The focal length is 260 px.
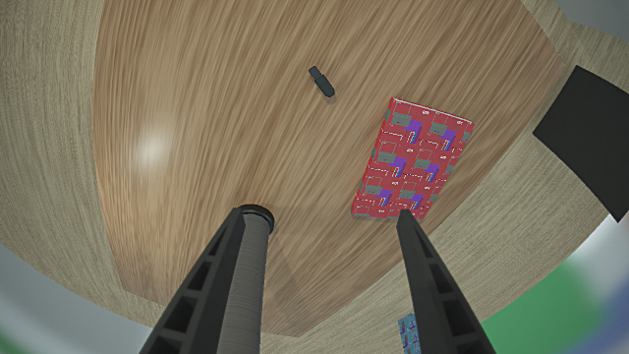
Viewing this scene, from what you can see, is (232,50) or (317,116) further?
(317,116)

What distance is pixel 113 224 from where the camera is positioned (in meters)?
0.55

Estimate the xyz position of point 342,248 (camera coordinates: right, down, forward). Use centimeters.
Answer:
(6.7, 17.1, 60.2)

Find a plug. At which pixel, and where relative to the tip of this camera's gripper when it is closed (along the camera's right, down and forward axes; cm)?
(321, 82), offset (0.8, -15.3, 24.3)

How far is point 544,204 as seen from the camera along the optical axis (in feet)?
5.28

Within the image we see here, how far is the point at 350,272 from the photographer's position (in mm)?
674

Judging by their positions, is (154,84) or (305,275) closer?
(154,84)

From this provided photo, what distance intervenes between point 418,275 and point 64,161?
6.921 feet

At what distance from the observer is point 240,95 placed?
371mm

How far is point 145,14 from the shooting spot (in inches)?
10.80

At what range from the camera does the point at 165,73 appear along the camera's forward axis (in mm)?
336

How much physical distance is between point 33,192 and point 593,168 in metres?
4.03

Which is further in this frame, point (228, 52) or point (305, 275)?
point (305, 275)

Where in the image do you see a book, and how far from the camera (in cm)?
[410,160], 43.4 cm

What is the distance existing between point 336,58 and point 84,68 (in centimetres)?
139.4

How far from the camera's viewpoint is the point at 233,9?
0.953 feet

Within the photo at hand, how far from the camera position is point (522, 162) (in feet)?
4.38

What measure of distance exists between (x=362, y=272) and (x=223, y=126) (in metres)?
0.53

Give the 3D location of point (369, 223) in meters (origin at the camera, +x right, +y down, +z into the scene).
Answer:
(0.120, 0.102, 0.552)
